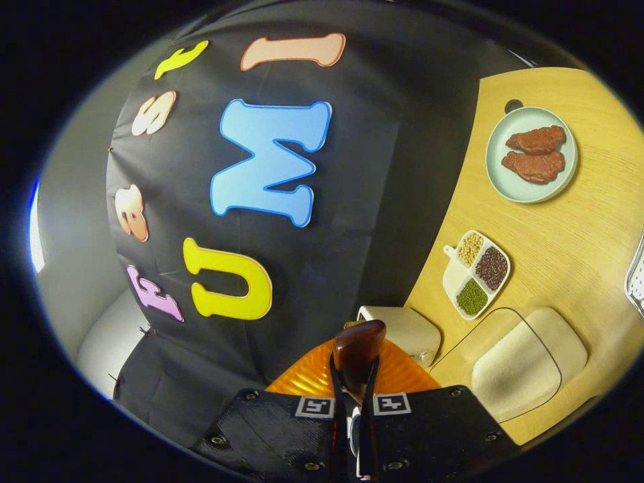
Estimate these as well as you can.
Depth check: which is nearer the camera, the spot at pixel x=210, y=329 or the divided bean dish at x=477, y=272?
A: the spot at pixel x=210, y=329
B: the divided bean dish at x=477, y=272
Answer: B
How far off is the dark spoon at x=359, y=349 from whoever took this picture?
A: 0.03 m
B: 0.05 m
C: 0.09 m
D: 0.15 m
Answer: C
ok so the spot at pixel x=306, y=361 and the spot at pixel x=334, y=389, which one is further away from the camera in this shot
A: the spot at pixel x=334, y=389
B: the spot at pixel x=306, y=361
Answer: B
